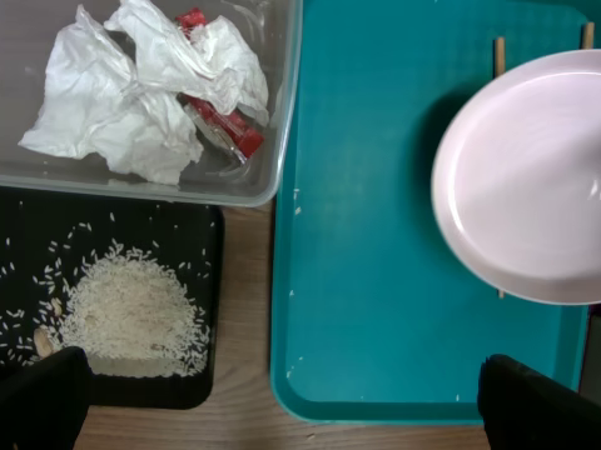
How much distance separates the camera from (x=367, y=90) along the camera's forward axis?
0.368 metres

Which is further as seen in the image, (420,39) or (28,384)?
(420,39)

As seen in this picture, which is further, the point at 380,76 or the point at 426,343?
the point at 426,343

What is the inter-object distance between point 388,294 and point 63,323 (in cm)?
30.4

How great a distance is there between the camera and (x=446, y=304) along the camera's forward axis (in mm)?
399

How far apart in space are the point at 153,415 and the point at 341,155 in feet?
1.000

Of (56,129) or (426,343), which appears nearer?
(56,129)

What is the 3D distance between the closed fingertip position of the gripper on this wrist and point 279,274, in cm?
28.0

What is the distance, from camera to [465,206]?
361mm

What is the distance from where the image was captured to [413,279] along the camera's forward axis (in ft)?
1.288

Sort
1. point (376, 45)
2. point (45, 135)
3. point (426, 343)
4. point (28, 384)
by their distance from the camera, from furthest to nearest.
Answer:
1. point (426, 343)
2. point (376, 45)
3. point (45, 135)
4. point (28, 384)

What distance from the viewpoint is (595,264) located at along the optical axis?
361 millimetres

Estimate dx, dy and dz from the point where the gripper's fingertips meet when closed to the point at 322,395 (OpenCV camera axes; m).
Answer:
(0.025, 0.133, 0.302)

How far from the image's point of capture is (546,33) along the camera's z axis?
14.88 inches

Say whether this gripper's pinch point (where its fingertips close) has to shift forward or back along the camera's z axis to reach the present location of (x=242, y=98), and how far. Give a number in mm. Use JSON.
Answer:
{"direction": "forward", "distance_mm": 235}

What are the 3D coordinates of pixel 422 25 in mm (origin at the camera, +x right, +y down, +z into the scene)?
(109, -179, 366)

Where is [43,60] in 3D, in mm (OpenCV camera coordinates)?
(-217, -139, 333)

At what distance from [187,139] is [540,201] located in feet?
1.025

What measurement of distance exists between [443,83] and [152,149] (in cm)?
26.5

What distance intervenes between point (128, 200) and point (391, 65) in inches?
10.43

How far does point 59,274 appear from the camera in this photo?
1.174ft

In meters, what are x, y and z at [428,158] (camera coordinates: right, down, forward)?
(0.119, -0.062, 0.380)

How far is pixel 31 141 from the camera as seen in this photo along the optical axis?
323 millimetres

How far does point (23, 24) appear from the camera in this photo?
0.329m

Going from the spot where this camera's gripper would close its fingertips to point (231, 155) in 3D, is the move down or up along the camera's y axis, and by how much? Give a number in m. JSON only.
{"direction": "up", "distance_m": 0.091}

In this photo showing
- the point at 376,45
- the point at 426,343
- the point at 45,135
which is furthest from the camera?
the point at 426,343

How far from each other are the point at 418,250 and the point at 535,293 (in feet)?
0.336
